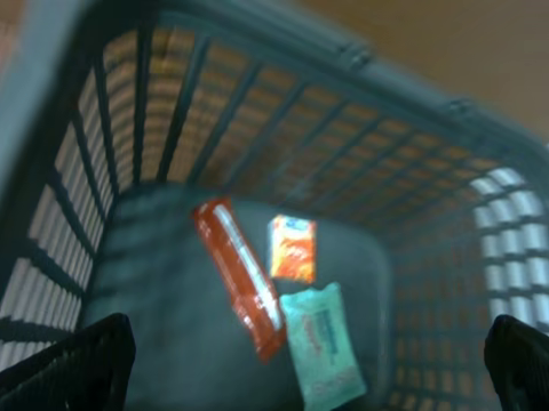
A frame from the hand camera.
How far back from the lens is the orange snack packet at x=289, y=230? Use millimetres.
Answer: 452
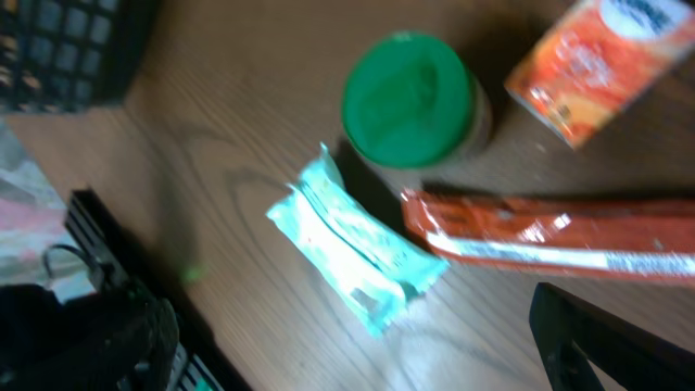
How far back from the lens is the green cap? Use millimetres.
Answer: 167
